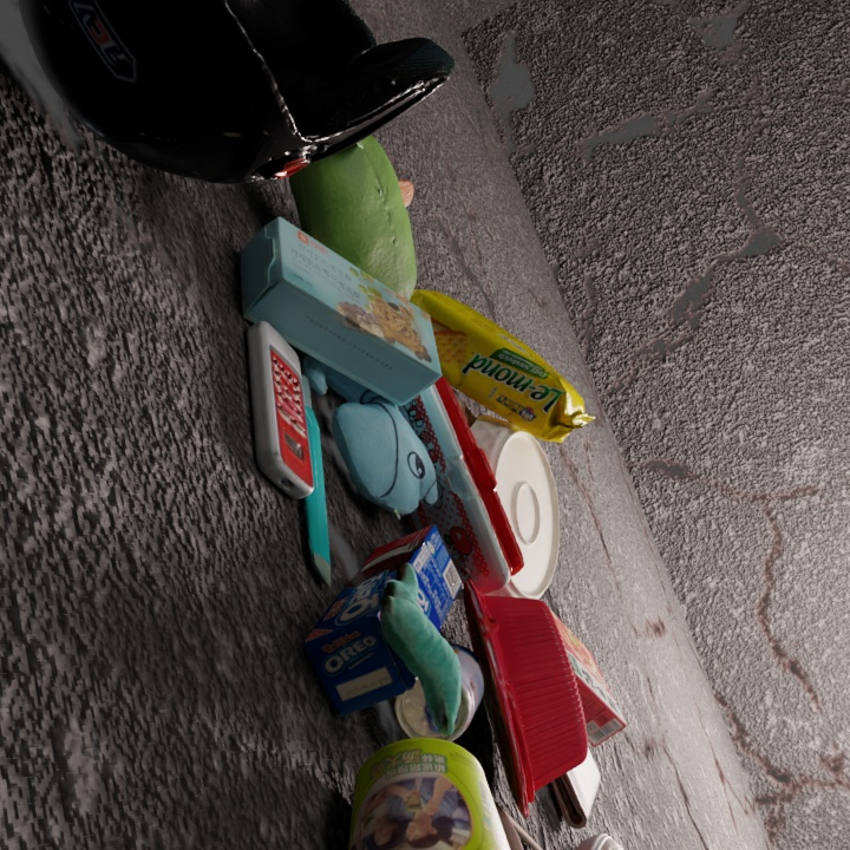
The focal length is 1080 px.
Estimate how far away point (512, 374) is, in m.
1.119
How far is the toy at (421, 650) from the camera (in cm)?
66.7
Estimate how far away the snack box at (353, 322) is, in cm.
86.0
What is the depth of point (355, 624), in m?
0.737
